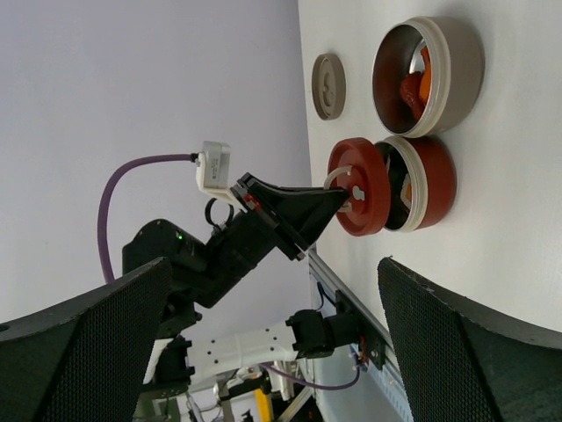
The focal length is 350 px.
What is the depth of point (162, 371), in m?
0.567
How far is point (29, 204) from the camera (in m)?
0.750
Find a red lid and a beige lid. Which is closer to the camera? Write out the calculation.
Red lid: pixel (370, 201), depth: about 36.4 cm
Beige lid: pixel (328, 76), depth: about 61.9 cm
Comparison: 36.4 < 61.9
Closer to the camera: red lid
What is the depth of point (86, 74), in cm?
70.8
